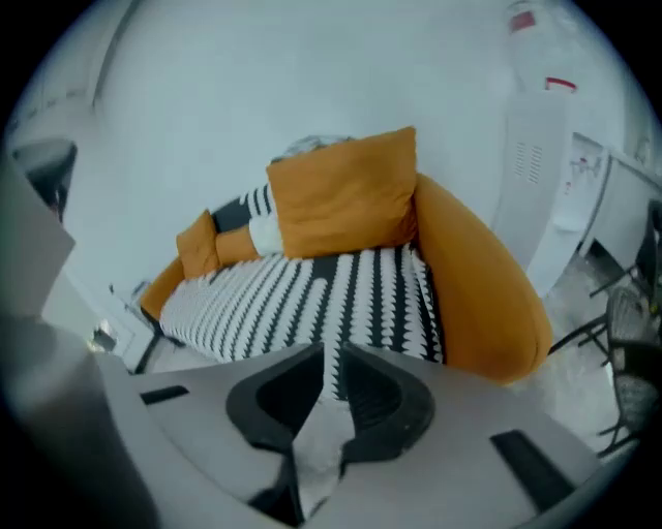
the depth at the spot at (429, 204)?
0.328 m

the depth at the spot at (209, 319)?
0.472 m

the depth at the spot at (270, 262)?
0.624 m

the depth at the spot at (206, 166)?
0.653 m

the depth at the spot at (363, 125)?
0.441 m

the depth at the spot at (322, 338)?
0.308 m

